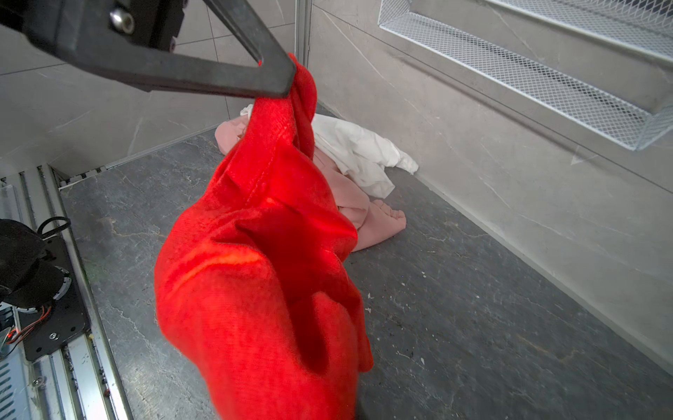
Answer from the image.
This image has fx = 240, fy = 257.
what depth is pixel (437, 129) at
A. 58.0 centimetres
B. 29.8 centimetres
A
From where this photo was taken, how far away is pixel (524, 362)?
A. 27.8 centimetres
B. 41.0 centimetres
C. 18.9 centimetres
B
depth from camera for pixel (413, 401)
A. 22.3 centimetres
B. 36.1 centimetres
B
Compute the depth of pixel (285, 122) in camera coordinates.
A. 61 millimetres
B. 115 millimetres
B
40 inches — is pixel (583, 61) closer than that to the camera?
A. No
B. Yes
B
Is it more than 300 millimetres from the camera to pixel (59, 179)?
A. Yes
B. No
A
